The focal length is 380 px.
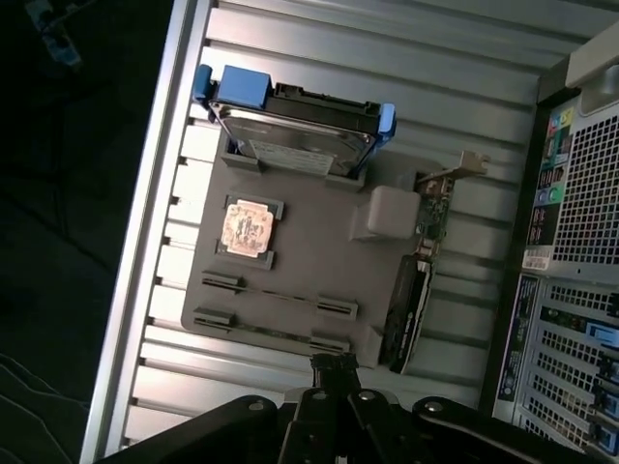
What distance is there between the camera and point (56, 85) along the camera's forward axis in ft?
3.89

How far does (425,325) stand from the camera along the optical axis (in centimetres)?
37.2

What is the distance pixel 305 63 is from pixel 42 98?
46.99 inches

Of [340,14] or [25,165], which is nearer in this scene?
[340,14]

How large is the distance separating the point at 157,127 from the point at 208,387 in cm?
25.8

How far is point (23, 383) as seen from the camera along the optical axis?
3.954 feet

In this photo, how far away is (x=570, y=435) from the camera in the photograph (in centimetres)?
28.4

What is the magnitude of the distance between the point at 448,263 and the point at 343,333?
0.12 meters

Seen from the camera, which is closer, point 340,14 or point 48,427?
point 340,14

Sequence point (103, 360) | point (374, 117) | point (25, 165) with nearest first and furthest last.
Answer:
1. point (374, 117)
2. point (103, 360)
3. point (25, 165)

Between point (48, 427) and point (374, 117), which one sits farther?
point (48, 427)

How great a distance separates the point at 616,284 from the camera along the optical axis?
248 millimetres

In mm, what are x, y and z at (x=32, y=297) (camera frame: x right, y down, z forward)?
(-871, 191, 1188)

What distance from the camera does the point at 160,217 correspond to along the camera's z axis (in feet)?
1.21

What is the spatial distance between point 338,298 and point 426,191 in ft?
0.41

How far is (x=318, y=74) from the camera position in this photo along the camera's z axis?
0.37 m

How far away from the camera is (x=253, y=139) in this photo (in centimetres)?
26.5

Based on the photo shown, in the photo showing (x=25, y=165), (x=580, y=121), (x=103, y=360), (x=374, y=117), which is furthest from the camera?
(x=25, y=165)

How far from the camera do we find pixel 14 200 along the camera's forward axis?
1.07 metres

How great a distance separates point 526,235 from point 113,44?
132.5 centimetres

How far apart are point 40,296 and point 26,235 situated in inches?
7.74

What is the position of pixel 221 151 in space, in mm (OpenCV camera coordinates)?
(-84, -82, 364)

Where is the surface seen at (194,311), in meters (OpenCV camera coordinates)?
(-0.102, 0.067, 0.340)
